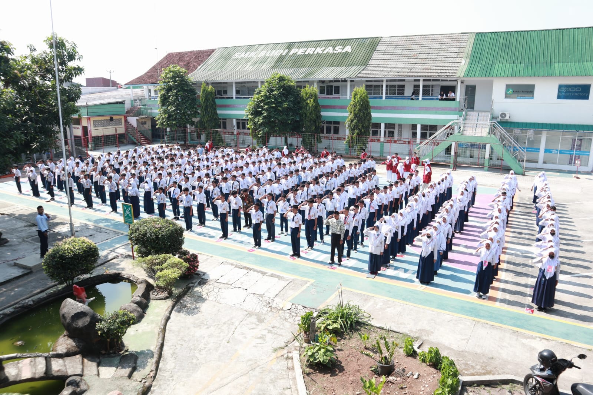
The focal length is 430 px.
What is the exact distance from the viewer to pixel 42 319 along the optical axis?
852cm

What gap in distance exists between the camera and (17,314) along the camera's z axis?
8.52 m

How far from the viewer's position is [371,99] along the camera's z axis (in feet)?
93.8

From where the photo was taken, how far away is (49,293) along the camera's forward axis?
9172 millimetres

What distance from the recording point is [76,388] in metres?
6.12

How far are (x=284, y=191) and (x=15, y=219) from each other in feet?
31.1

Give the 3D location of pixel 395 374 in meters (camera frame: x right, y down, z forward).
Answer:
(1.50, 2.68, 6.48)

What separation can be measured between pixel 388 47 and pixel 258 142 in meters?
11.6

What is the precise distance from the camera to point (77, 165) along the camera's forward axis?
18.1 m

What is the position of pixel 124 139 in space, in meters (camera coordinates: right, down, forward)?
(-13.78, -4.62, 34.25)

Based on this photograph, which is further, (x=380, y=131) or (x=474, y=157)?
(x=380, y=131)

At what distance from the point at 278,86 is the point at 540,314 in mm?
22567

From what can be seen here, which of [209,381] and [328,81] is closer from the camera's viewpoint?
[209,381]

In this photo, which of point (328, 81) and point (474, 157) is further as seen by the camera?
point (328, 81)

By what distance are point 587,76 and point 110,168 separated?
24178 mm

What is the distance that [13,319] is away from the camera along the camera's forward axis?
8438 millimetres

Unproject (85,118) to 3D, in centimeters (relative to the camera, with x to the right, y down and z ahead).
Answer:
(-1539, -574, 3112)

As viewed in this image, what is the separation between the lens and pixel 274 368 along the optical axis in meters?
6.85

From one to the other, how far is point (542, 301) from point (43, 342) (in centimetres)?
957

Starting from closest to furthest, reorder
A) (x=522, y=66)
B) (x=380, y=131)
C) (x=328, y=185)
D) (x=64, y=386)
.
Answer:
(x=64, y=386), (x=328, y=185), (x=522, y=66), (x=380, y=131)

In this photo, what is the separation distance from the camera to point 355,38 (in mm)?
32594

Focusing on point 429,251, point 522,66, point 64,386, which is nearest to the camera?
point 64,386

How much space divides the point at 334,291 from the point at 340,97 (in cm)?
2406
